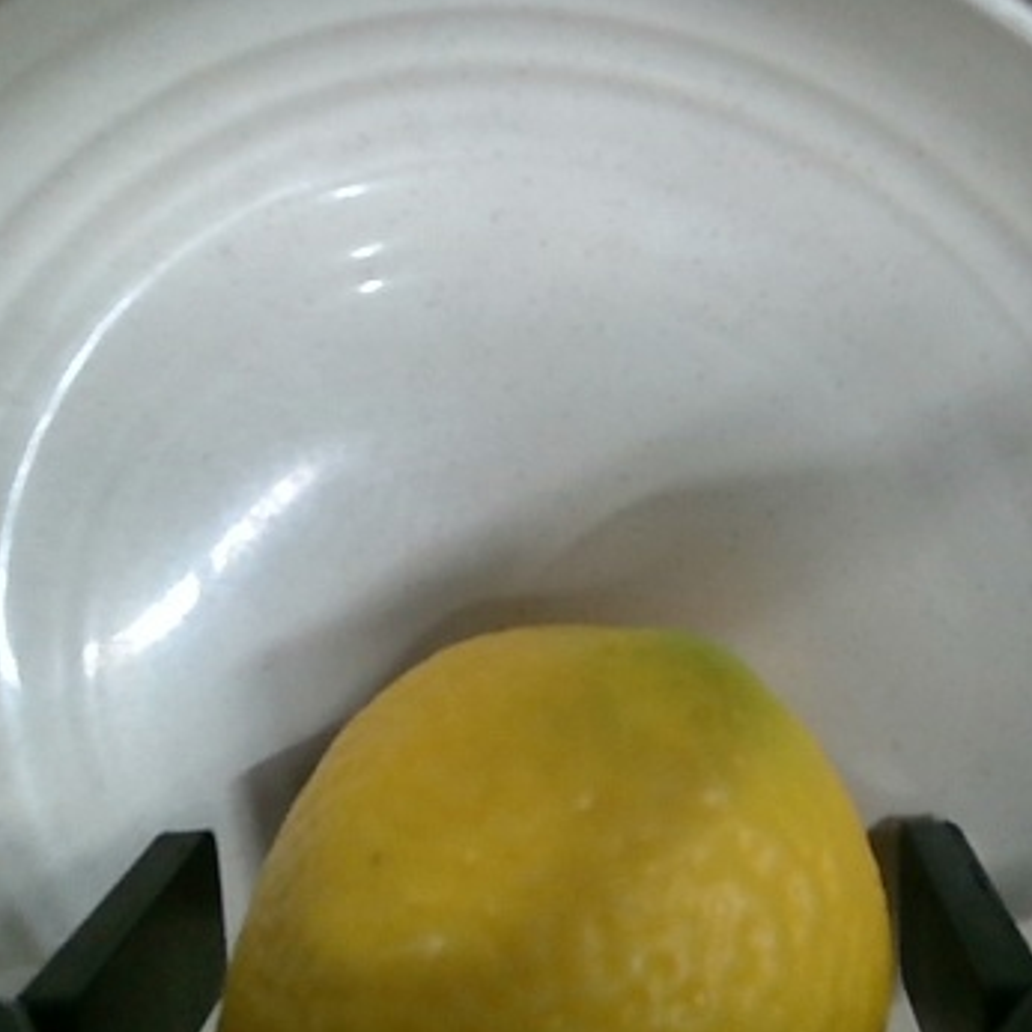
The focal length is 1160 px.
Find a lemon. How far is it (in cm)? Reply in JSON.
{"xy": [568, 893], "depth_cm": 9.8}
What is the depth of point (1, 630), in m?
0.14
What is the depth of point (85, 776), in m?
0.15
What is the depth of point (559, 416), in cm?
13.7
